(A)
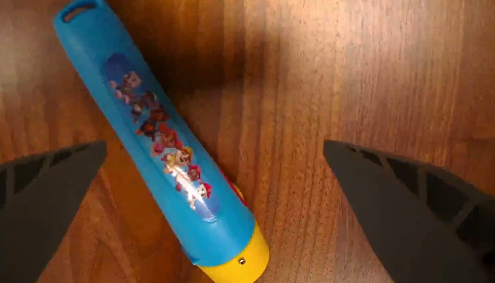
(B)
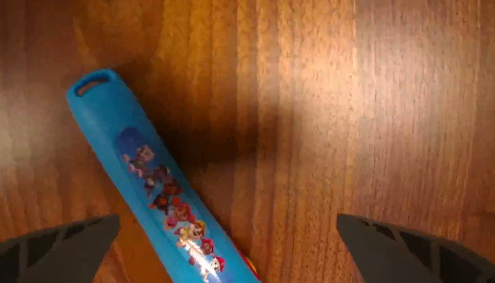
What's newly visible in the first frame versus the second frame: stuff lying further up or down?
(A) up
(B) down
(B)
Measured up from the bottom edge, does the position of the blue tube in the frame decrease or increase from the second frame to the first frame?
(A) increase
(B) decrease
(A)
